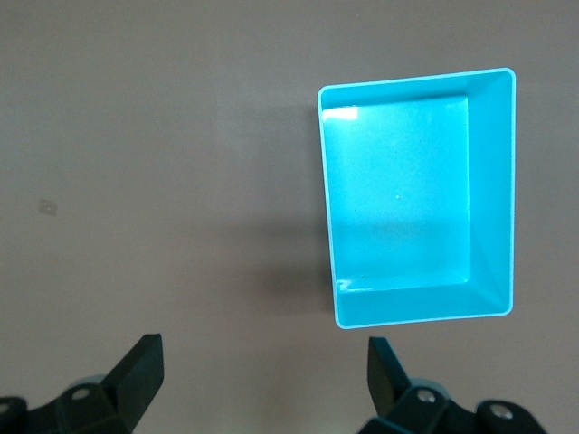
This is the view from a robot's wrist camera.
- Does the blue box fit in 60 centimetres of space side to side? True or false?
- true
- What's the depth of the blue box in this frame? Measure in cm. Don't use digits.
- fifty-four centimetres
